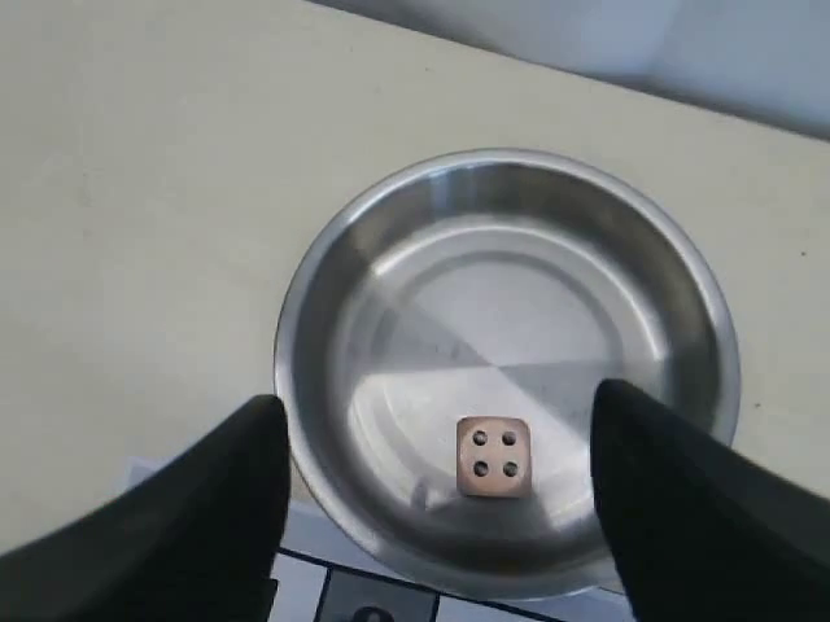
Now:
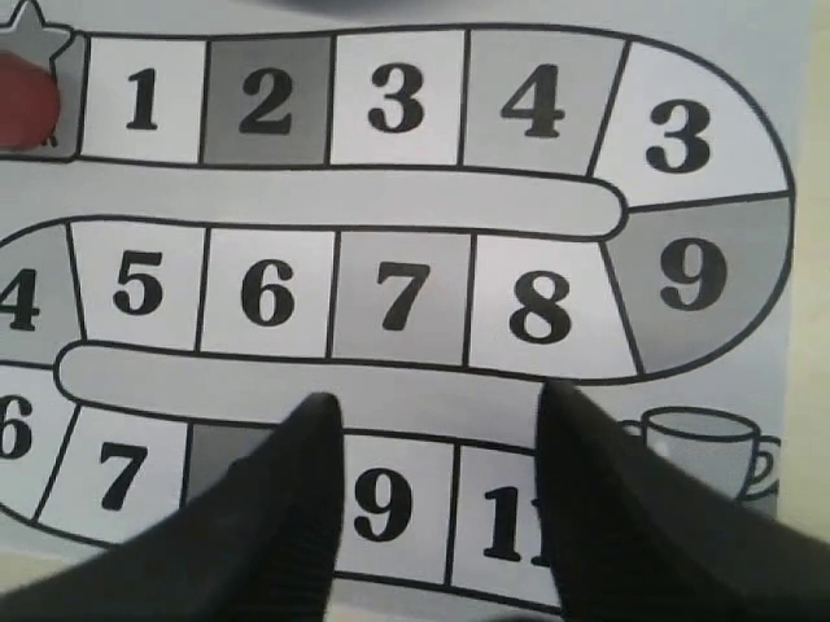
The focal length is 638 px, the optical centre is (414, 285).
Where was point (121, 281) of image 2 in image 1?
out of view
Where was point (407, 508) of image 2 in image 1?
out of view
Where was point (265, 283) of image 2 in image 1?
out of view
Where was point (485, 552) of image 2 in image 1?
out of view
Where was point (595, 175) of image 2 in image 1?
out of view
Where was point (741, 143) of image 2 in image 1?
out of view
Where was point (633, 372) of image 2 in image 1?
out of view
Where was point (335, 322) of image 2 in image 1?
out of view
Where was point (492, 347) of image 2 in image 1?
out of view
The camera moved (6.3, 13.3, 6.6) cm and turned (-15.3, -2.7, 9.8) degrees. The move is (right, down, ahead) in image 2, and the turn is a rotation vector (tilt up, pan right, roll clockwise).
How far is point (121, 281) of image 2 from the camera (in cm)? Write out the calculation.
In image 1: out of view, so can't triangulate
Depth ≈ 22.8 cm
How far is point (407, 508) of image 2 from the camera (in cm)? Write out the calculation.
In image 1: out of view, so can't triangulate
Depth ≈ 20.7 cm
